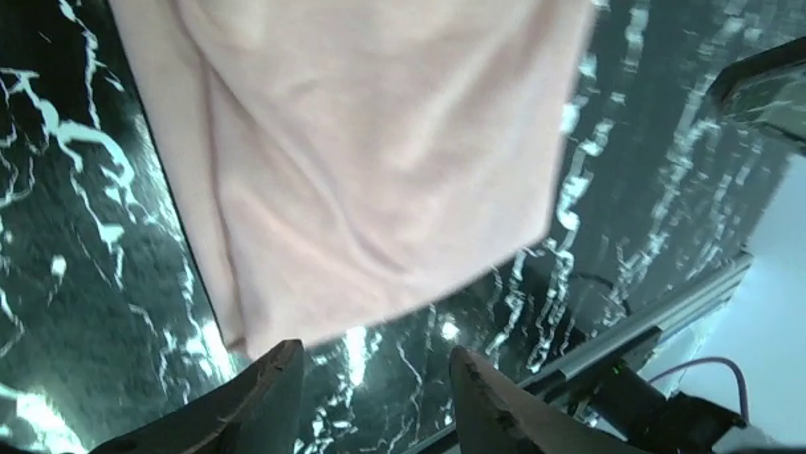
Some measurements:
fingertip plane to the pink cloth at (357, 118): 10cm.
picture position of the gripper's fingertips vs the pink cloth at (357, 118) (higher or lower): Lower.
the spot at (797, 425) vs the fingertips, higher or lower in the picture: Lower.
